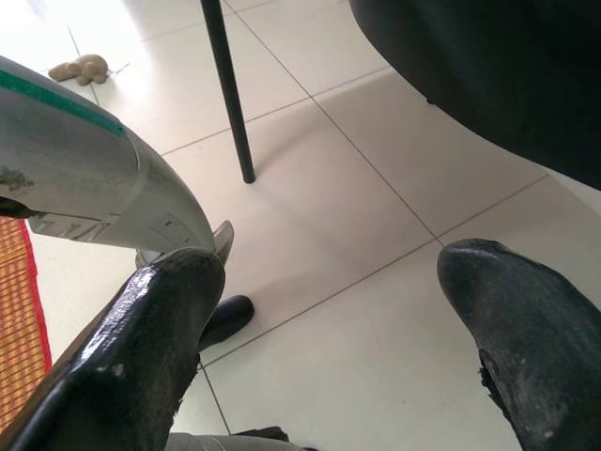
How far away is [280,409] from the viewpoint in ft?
2.149

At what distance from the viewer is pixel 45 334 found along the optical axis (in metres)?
0.759

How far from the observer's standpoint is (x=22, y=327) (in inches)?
30.32

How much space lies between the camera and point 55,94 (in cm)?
22.0

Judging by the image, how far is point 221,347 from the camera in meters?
0.725

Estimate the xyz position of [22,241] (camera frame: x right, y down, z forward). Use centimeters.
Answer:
(-63.9, 5.4, 87.2)

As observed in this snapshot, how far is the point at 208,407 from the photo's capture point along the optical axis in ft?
2.171

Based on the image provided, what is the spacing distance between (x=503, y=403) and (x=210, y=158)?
0.923 metres

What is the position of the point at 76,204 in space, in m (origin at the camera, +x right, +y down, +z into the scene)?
(-0.145, -0.009, 0.247)

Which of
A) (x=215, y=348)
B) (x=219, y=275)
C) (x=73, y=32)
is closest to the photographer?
(x=219, y=275)

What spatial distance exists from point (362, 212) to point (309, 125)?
0.960 ft

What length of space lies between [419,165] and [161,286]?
0.918 metres

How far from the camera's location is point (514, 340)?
73 mm

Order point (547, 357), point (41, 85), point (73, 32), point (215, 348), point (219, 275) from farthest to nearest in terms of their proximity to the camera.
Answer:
point (73, 32)
point (215, 348)
point (41, 85)
point (219, 275)
point (547, 357)

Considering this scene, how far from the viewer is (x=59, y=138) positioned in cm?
21.7

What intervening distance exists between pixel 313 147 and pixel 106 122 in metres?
0.735

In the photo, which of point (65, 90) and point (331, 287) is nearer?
point (65, 90)

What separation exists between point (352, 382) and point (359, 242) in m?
0.288

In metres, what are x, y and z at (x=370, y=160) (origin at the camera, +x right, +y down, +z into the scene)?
(0.172, -0.144, 0.933)

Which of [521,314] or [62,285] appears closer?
[521,314]

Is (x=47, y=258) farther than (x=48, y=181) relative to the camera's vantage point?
Yes

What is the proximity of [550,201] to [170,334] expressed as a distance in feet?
3.333

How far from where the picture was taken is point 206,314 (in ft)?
0.305
